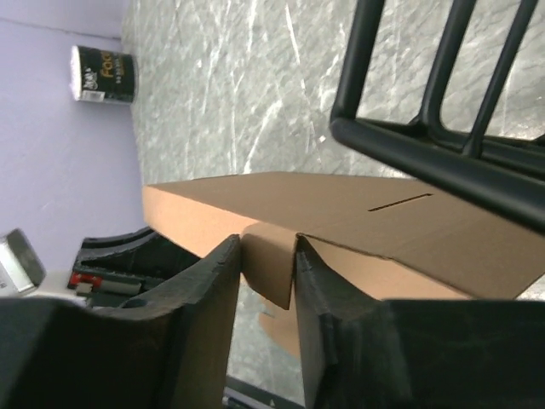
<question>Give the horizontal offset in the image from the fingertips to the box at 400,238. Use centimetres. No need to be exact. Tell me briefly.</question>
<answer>Maybe 5 cm right.</answer>
